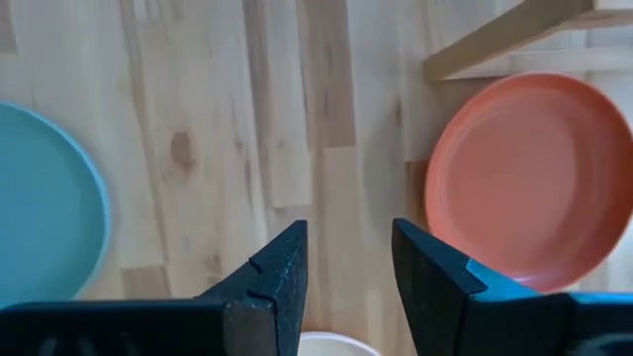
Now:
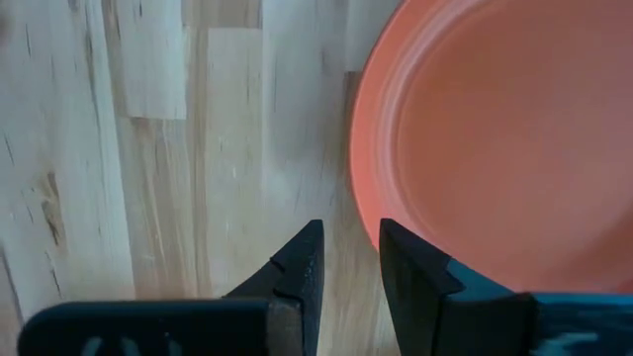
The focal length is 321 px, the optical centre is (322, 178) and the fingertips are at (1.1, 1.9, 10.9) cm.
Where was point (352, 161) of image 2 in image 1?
[427, 210]
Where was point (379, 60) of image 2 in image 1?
[439, 151]
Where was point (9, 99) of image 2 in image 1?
[190, 210]
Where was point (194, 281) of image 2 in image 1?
[320, 311]
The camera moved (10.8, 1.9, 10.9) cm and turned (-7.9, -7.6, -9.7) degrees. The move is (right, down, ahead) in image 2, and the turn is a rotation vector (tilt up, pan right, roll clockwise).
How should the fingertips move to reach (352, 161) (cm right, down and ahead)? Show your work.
Same point in image 1: (427, 210)
Lens distortion: small
With the camera's turn undone = (427, 210) rotated by (7.9, 7.6, 9.7) degrees = (472, 188)
Parallax in x = 472 - 352 = 120 px
Pixels from centre = 472 - 322 = 150 px
Depth = (focal length * move right - pixels from centre * move ahead) / parallax = (321 * 10.8 - 150 * 10.9) / 120 = (3466.8 - 1635) / 120 = 1831.8 / 120 = 15.3 cm
Right of the camera = (x - centre x) * depth / focal length = (352 - 322) * 15.3 / 321 = 1.4 cm
Down from the camera = (y - centre y) * depth / focal length = (161 - 178) * 15.3 / 321 = -0.8 cm
Offset = (right, down, depth) - fingertips = (1.4, -0.8, 15.3) - (1.1, 1.9, 10.9) = (0.3, -2.7, 4.4) cm
Between the fingers? no
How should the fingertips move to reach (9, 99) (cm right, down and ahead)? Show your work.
Same point in image 1: (190, 210)
Lens distortion: small
With the camera's turn undone = (190, 210) rotated by (7.9, 7.6, 9.7) degrees = (238, 147)
Parallax in x = 238 - 9 = 229 px
Pixels from centre = 238 - 322 = -84 px
Depth = (focal length * move right - pixels from centre * move ahead) / parallax = (321 * 10.8 - (-84) * 10.9) / 229 = (3466.8 - (-915.6)) / 229 = 4382.4 / 229 = 19.1 cm
Right of the camera ≈ -18.9 cm
Down from the camera ≈ -4.8 cm
Offset = (right, down, depth) - fingertips = (-18.9, -4.8, 19.1) - (1.1, 1.9, 10.9) = (-20.0, -6.7, 8.2) cm
Between the fingers? no
